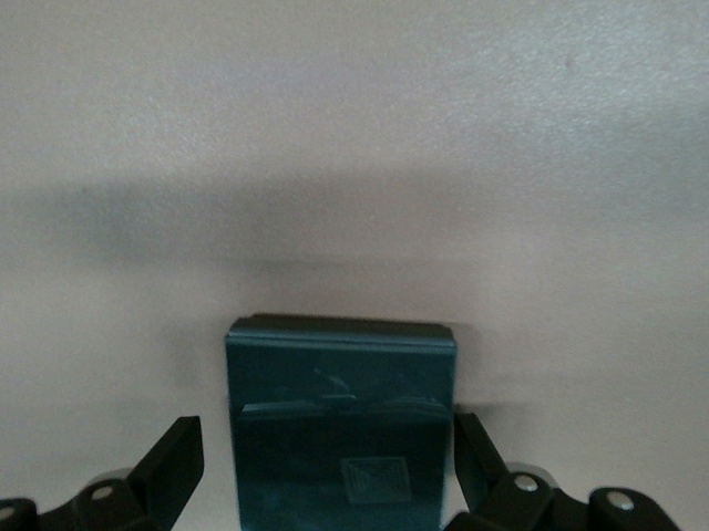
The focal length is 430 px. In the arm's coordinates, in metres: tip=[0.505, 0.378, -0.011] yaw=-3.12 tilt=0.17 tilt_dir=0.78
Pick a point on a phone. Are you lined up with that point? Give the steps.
Phone: pixel (341, 425)
Where the gripper would land: (329, 423)
Gap right in the picture ~ 0.010 m
Gap up in the picture ~ 0.020 m
Picture right, in the arm's axes = (cos(yaw), sin(yaw)) = (cos(-3.12), sin(-3.12)) = (-1.000, -0.022)
Picture up, in the arm's axes = (-sin(yaw), cos(yaw)) = (0.022, -1.000)
Move = gap right * picture right + gap up * picture up = 0.010 * (-1.000, -0.022) + 0.020 * (0.022, -1.000) = (-0.010, -0.020) m
New position = tip + move = (0.505, 0.378) + (-0.010, -0.020) = (0.495, 0.358) m
Distance to move = sqrt((-0.010)**2 + (-0.020)**2) = 0.022 m
Lined up (within 0.02 m)? 0.022 >= 0.02, so no
